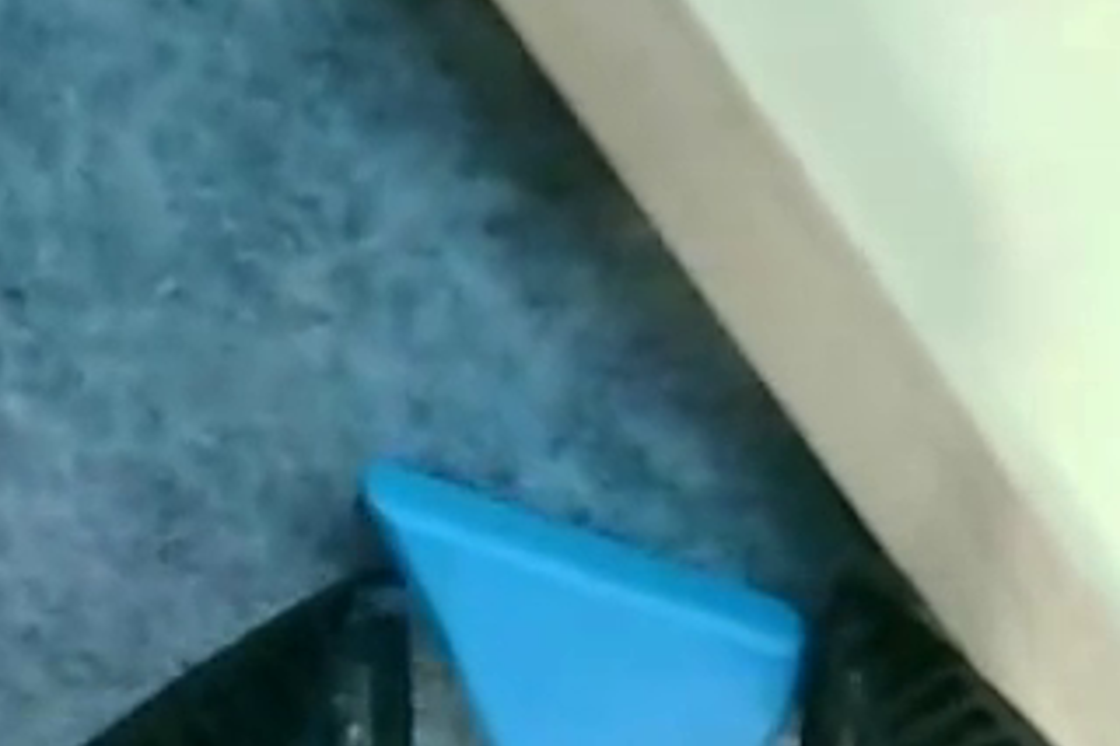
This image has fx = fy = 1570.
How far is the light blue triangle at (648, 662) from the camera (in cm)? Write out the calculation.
Physical span ~ 2.3 cm
Opposite edges: (492, 741), (773, 599)
Span in pixels = sqrt((773 - 492)**2 + (741 - 599)**2) = 315 px
Depth = focal length * physical span / span in pixels = 1570 * 2.3 / 315 = 11.5 cm
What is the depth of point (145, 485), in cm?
11.8
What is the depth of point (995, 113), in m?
0.106
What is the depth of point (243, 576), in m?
0.120
